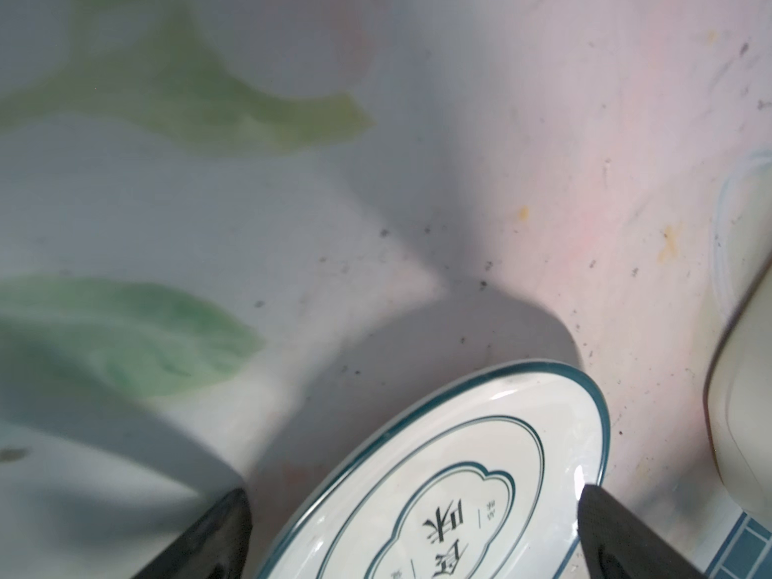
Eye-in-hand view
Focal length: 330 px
Q1. does the tool need to go right to center on the plate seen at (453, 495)
(Y/N)
A1. Y

Q2. Along the approach axis, how far is the plate ahead of the jaws? Give it in mm. A rough figure will do. Just the number.
A2. 27

